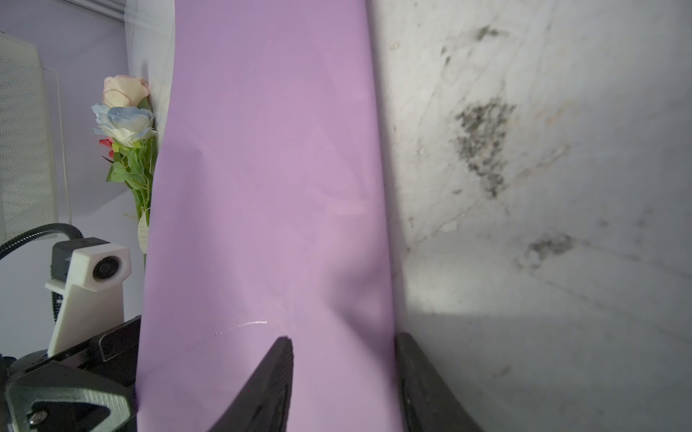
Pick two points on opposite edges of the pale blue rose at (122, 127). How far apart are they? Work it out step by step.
Physical size ~ 5.4 cm
Edges: (121, 144), (125, 107)
Size in the image = sqrt((125 - 121)**2 + (144 - 107)**2) = 37 px
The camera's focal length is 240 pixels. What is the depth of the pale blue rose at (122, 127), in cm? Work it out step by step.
Distance from the camera = focal length * physical size / size in the image = 240 * 5.4 / 37 = 35.0 cm
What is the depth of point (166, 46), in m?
0.32
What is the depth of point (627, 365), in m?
0.06
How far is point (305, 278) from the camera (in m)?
0.13
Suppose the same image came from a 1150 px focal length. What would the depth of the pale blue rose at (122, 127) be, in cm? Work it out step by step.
Distance from the camera = focal length * physical size / size in the image = 1150 * 5.4 / 37 = 167.8 cm
